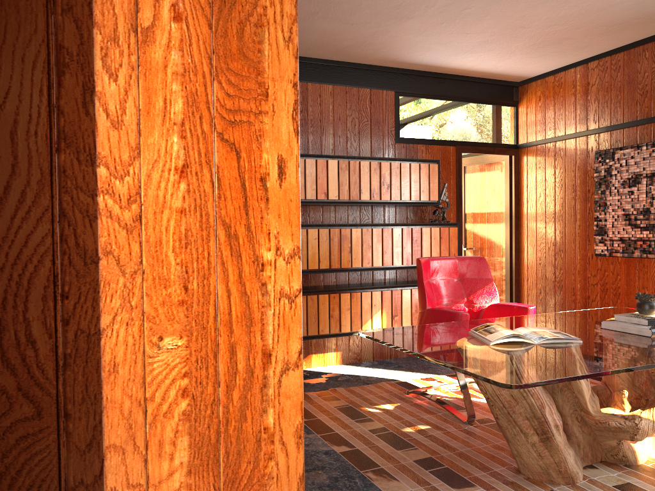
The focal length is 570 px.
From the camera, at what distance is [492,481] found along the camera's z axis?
2.58 metres

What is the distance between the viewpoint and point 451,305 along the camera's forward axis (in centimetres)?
398

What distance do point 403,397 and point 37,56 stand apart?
345 centimetres

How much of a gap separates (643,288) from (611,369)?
8.92 ft

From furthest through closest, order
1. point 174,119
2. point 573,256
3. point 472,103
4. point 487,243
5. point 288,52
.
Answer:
point 487,243 → point 472,103 → point 573,256 → point 288,52 → point 174,119

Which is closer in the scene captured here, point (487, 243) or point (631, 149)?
point (631, 149)

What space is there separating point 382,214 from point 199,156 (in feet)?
13.5

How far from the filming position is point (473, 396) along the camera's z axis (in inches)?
153

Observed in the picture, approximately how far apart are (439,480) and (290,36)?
2.23 metres

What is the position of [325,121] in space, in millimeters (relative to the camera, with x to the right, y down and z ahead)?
(-19, -1044, 4758)

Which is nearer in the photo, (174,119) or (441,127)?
(174,119)

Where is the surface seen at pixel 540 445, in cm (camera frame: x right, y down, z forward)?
(93, 87, 248)

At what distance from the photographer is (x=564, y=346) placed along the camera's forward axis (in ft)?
8.03

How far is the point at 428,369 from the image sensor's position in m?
4.64

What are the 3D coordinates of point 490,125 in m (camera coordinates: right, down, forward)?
(1.57, -1.16, 5.47)

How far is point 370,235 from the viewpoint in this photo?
15.1 feet

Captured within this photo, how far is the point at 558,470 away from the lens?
8.22 feet

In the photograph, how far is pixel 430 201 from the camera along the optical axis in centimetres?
484

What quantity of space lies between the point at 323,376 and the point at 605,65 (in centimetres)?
341

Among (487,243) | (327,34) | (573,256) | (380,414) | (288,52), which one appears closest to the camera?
(288,52)

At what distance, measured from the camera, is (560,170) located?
5.11 meters

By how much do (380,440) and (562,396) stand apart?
991mm

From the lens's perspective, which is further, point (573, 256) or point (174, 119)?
point (573, 256)
